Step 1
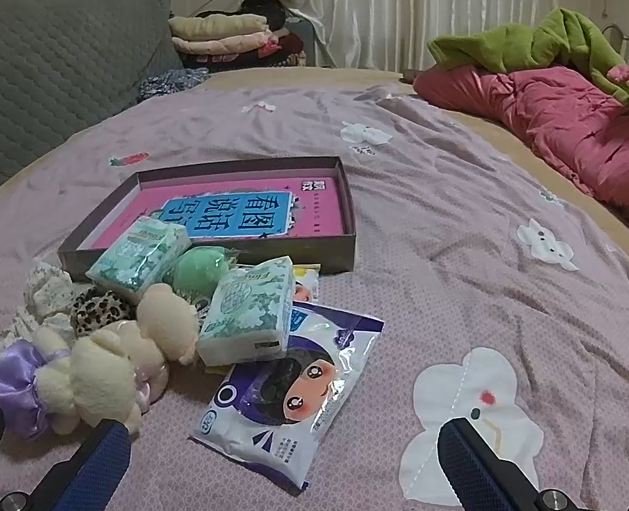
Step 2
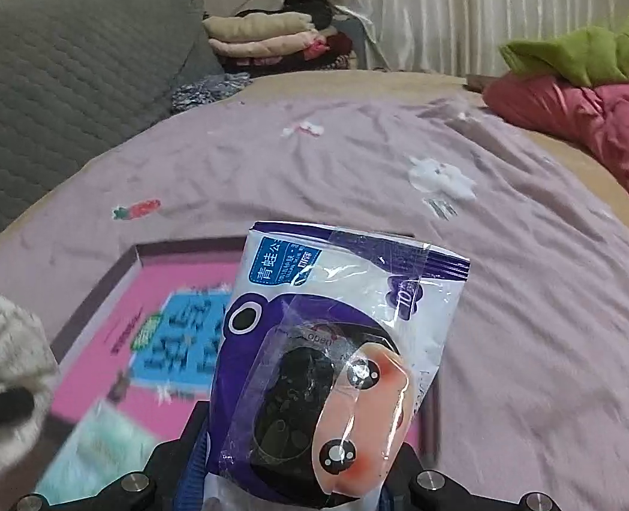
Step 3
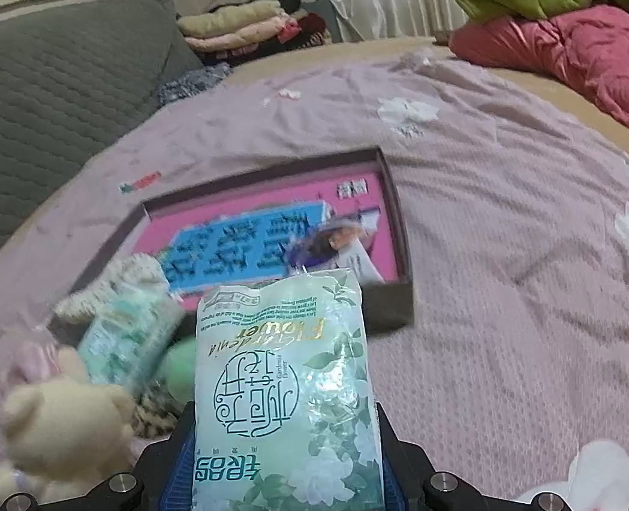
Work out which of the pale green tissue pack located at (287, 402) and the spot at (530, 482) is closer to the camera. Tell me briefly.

The pale green tissue pack located at (287, 402), I think.

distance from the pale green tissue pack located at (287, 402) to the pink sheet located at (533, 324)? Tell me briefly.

Straight line: 18.6 centimetres.

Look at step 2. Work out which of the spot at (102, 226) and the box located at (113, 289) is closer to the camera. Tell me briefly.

The closer one is the box located at (113, 289).

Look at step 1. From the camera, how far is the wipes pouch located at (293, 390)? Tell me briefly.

It's about 19.6 centimetres away.

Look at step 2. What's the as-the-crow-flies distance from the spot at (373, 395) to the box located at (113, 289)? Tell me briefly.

Approximately 34.5 centimetres.

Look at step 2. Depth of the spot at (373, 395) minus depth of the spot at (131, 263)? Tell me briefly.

About -29.5 centimetres.

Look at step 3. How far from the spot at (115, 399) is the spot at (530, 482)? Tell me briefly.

Around 19.0 centimetres, point to point.

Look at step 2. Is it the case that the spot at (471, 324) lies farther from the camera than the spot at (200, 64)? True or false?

false

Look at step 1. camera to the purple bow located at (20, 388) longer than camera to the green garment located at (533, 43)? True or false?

false

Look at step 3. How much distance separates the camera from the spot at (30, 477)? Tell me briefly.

Roughly 8.9 centimetres from the viewpoint.

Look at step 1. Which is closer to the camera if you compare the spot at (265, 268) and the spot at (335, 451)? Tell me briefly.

the spot at (335, 451)

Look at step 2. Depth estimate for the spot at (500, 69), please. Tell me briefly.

It's 220.0 centimetres away.

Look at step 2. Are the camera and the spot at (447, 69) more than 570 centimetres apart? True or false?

false

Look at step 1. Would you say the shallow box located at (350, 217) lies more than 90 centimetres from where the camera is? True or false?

false

